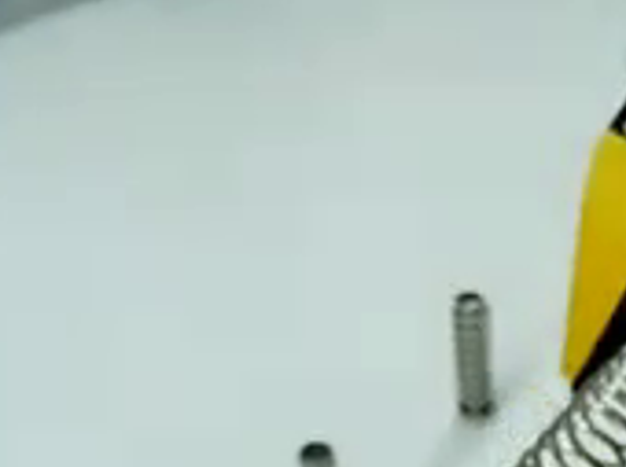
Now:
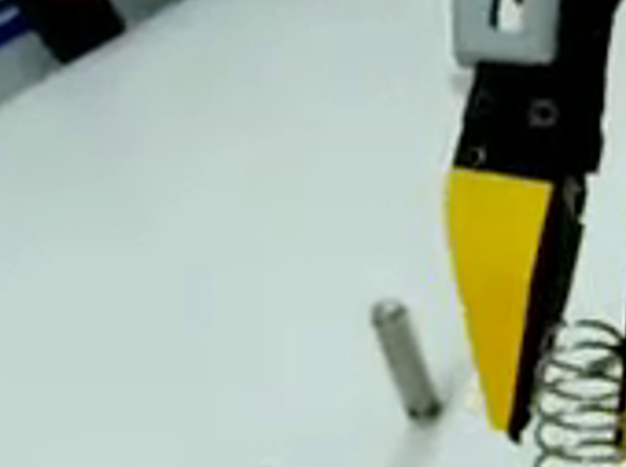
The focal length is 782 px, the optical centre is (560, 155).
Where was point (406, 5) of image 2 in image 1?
[520, 2]
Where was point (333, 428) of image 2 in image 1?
[393, 400]
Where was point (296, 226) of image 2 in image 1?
[379, 193]
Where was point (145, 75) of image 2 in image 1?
[247, 8]
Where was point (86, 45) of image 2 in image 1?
out of view
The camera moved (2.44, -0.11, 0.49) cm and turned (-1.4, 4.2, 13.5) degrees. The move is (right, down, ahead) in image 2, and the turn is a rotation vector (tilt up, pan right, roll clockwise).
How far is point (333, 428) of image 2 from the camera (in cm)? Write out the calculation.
Same point in image 1: (393, 400)
Lens distortion: too large to triangulate
Depth by eye: about 31.3 cm
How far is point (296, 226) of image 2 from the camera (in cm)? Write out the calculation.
Same point in image 1: (379, 193)
Lens distortion: too large to triangulate
Depth by eye: about 48.0 cm
